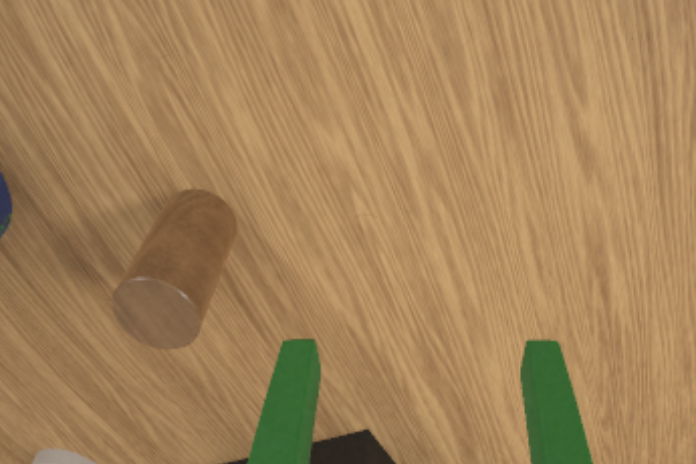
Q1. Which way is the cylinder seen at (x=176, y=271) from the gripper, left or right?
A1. Left.

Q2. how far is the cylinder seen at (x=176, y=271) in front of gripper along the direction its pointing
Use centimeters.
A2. ~9.9 centimeters.

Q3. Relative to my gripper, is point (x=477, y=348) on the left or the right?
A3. Right.

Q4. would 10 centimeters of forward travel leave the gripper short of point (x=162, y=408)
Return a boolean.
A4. True

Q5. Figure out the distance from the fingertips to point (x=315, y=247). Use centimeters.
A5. ~20.1 centimeters.

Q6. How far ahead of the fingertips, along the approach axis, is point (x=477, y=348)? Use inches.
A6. ~6.2 inches.

